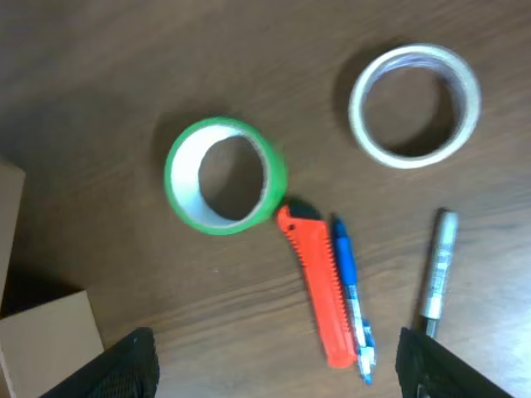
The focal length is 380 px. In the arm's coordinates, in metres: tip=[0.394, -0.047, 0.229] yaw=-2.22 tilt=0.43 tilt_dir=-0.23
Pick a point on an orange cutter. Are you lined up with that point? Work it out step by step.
Orange cutter: at (302, 225)
Spot straight below the gripper: (330, 240)
Error right in the picture: about -0.023 m
Error up in the picture: about 0.012 m
Picture right, in the arm's axes = (cos(yaw), sin(yaw)) = (cos(-2.22), sin(-2.22)) = (-0.605, -0.797)
Picture up, in the arm's axes = (-sin(yaw), cos(yaw)) = (0.797, -0.605)
Move = error right * picture right + error up * picture up = -0.023 * (-0.605, -0.797) + 0.012 * (0.797, -0.605) = (0.023, 0.011) m
Goal = tip + move = (0.394, -0.047) + (0.023, 0.011) = (0.417, -0.036) m
Length of the move = sqrt(0.023^2 + 0.011^2) = 0.025 m
Lined up (within 0.02 m)? 0.025 >= 0.02, so no
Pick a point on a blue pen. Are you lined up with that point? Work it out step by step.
Blue pen: at (344, 251)
Spot straight below the gripper: (330, 240)
Error right in the picture: about 0.011 m
Error up in the picture: about -0.010 m
Picture right, in the arm's axes = (cos(yaw), sin(yaw)) = (cos(-2.22), sin(-2.22)) = (-0.605, -0.797)
Picture up, in the arm's axes = (-sin(yaw), cos(yaw)) = (0.797, -0.605)
Move = error right * picture right + error up * picture up = 0.011 * (-0.605, -0.797) + (-0.010) * (0.797, -0.605) = (-0.015, -0.003) m
Goal = tip + move = (0.394, -0.047) + (-0.015, -0.003) = (0.379, -0.050) m
Length of the move = sqrt((-0.015)^2 + (-0.003)^2) = 0.015 m
Lined up (within 0.02 m)? 0.015 < 0.02, so yes
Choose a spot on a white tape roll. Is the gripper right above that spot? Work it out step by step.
White tape roll: at (426, 56)
Spot straight below the gripper: (330, 240)
Error right in the picture: about 0.072 m
Error up in the picture: about 0.144 m
Picture right, in the arm's axes = (cos(yaw), sin(yaw)) = (cos(-2.22), sin(-2.22)) = (-0.605, -0.797)
Picture up, in the arm's axes = (-sin(yaw), cos(yaw)) = (0.797, -0.605)
Move = error right * picture right + error up * picture up = 0.072 * (-0.605, -0.797) + 0.144 * (0.797, -0.605) = (0.071, -0.145) m
Goal = tip + move = (0.394, -0.047) + (0.071, -0.145) = (0.465, -0.192) m
Length of the move = sqrt(0.071^2 + (-0.145)^2) = 0.161 m
Lined up (within 0.02 m)? 0.161 >= 0.02, so no
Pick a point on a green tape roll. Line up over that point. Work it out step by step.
Green tape roll: at (214, 129)
Spot straight below the gripper: (330, 240)
Error right in the picture: about -0.090 m
Error up in the picture: about 0.089 m
Picture right, in the arm's axes = (cos(yaw), sin(yaw)) = (cos(-2.22), sin(-2.22)) = (-0.605, -0.797)
Picture up, in the arm's axes = (-sin(yaw), cos(yaw)) = (0.797, -0.605)
Move = error right * picture right + error up * picture up = -0.090 * (-0.605, -0.797) + 0.089 * (0.797, -0.605) = (0.125, 0.018) m
Goal = tip + move = (0.394, -0.047) + (0.125, 0.018) = (0.519, -0.029) m
Length of the move = sqrt(0.125^2 + 0.018^2) = 0.126 m
Lined up to begin with (within 0.02 m)? 0.126 >= 0.02, so no
